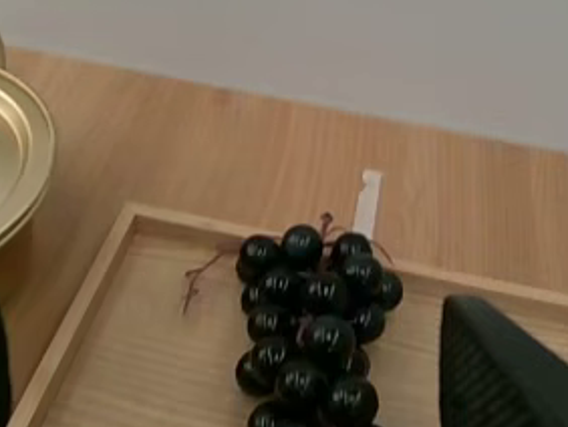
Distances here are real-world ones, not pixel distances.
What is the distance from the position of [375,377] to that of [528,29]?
0.23 m

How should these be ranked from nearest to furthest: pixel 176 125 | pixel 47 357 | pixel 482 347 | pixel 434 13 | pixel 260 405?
pixel 482 347 < pixel 260 405 < pixel 47 357 < pixel 434 13 < pixel 176 125

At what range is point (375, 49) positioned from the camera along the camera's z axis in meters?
0.50

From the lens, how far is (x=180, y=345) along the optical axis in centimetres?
38.6

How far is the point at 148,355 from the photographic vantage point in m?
0.38

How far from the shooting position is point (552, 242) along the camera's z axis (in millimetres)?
465

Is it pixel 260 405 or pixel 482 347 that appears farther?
pixel 260 405

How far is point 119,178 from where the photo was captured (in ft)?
1.56

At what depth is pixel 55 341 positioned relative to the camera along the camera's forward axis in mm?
364

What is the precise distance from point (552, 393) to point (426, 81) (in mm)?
445

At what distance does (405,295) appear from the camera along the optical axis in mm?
418

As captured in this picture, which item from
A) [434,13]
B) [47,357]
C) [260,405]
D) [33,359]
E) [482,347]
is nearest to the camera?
[482,347]

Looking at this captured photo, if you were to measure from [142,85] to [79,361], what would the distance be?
0.23 meters

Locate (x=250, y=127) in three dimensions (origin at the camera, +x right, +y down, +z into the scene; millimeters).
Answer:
(-22, -58, 519)

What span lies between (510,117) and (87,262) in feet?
0.94

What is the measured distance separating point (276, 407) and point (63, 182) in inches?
8.35

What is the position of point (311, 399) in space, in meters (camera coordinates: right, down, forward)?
(0.011, 0.072, 0.316)

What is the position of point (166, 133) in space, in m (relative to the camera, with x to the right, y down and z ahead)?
(-0.076, -0.052, 0.507)

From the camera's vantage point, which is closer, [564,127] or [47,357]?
[47,357]

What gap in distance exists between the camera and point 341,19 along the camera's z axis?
49.0cm

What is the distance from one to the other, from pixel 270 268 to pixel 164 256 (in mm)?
73

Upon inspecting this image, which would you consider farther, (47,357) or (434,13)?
(434,13)

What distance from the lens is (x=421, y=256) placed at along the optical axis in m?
0.45
